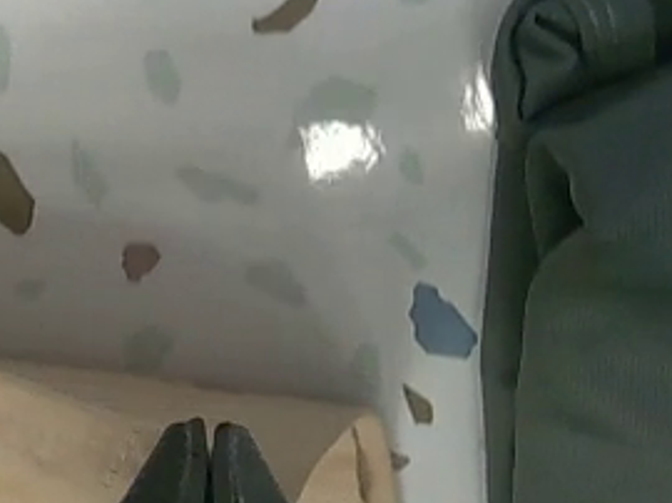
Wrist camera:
Judging by eye, point column 668, row 382 is 0.198 m from the camera.
The real-world distance between point column 175, row 344 and point column 51, row 451 is approximately 0.046 m.
The photo places point column 175, row 344 at a depth of 0.232 m.
